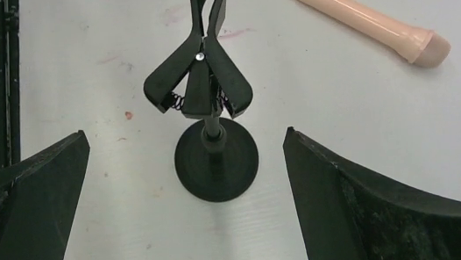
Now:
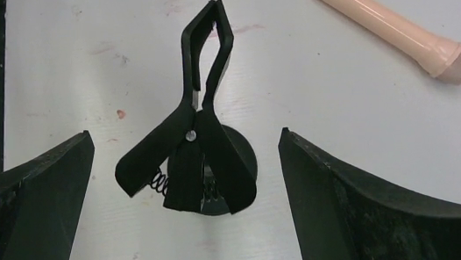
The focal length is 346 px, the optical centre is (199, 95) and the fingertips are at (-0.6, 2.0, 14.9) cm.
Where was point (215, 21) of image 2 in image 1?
out of view
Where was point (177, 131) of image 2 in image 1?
[189, 56]
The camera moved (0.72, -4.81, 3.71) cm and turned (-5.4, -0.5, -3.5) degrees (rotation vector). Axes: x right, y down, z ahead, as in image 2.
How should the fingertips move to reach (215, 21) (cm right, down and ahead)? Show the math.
Match in image 1: out of view, so can't triangulate
Depth by eye ≈ 12.9 cm
Right of the camera = (x - centre x) · depth / focal length = (215 - 199) · 12.9 / 346 = 0.6 cm
Down from the camera = (y - centre y) · depth / focal length = (21 - 95) · 12.9 / 346 = -2.8 cm
From the fingertips = (right, down, depth) - fingertips = (0.6, -2.8, 12.9) - (-0.6, 2.0, 14.9) = (1.2, -4.8, -2.0) cm
Between the fingers? no
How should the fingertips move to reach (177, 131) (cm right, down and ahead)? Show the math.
Match in image 1: (189, 56)
Lens distortion: small
Corrected for the turn = (189, 56) rotated by (5.4, 0.5, 3.5) degrees = (195, 22)
Shift in y = 22 - 131 = -109 px
Pixels from centre = 22 - 95 = -73 px
Depth = (focal length · move down - pixels from centre · move ahead) / shift = (346 · (-4.81) - (-73) · 3.71) / (-109) = (-1664.26 - (-270.83)) / (-109) = -1393.43 / (-109) = 12.8 cm
Right of the camera = (x - centre x) · depth / focal length = (177 - 199) · 12.8 / 346 = -0.8 cm
Down from the camera = (y - centre y) · depth / focal length = (131 - 95) · 12.8 / 346 = 1.3 cm
From the fingertips = (right, down, depth) - fingertips = (-0.8, 1.3, 12.8) - (-0.6, 2.0, 14.9) = (-0.2, -0.7, -2.1) cm
Between the fingers? no
